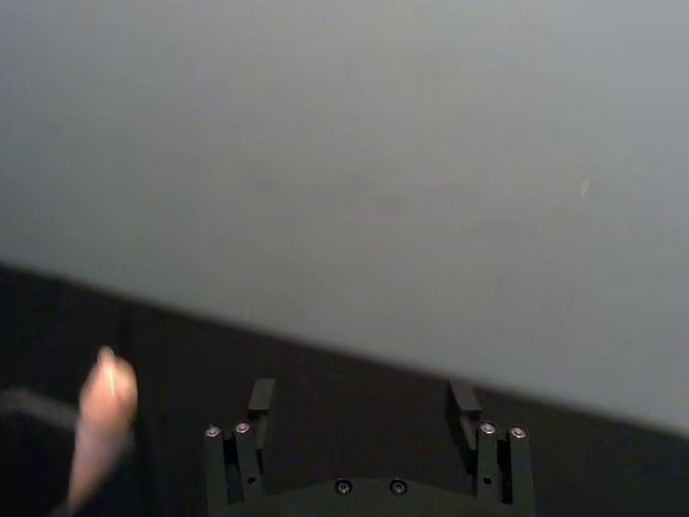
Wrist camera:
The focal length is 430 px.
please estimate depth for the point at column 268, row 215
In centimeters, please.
43.0 centimeters
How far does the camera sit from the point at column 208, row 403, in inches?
14.1 inches
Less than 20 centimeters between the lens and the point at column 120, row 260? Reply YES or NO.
NO
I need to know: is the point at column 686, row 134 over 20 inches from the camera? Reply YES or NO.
NO
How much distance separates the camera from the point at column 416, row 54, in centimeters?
34.3 centimeters
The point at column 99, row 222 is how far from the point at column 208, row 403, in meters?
0.272 meters
